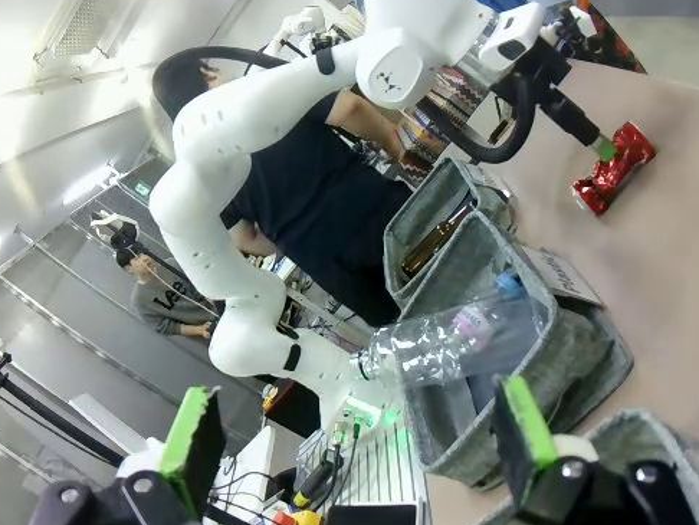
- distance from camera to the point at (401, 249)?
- 107.1 centimetres.
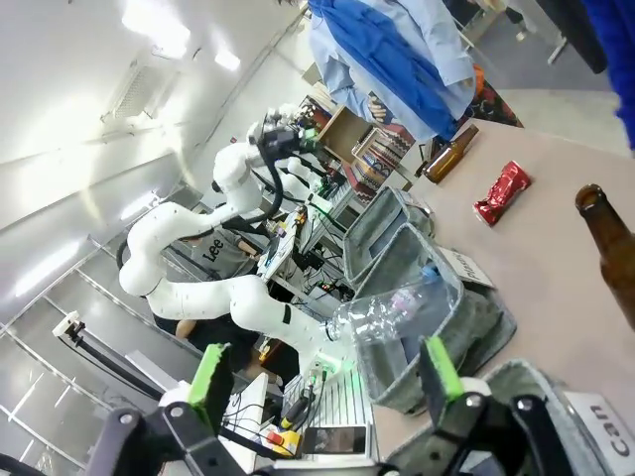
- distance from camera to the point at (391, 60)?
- 98.5 centimetres.
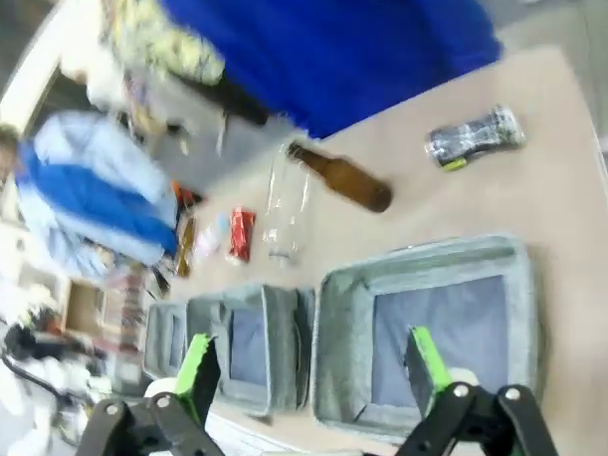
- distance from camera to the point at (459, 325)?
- 41.1 centimetres.
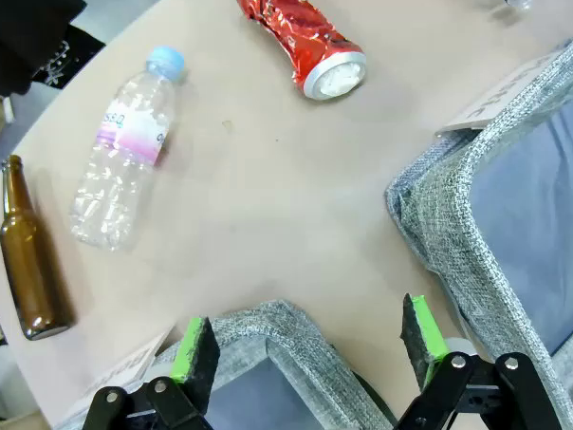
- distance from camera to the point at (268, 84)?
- 27.7 centimetres.
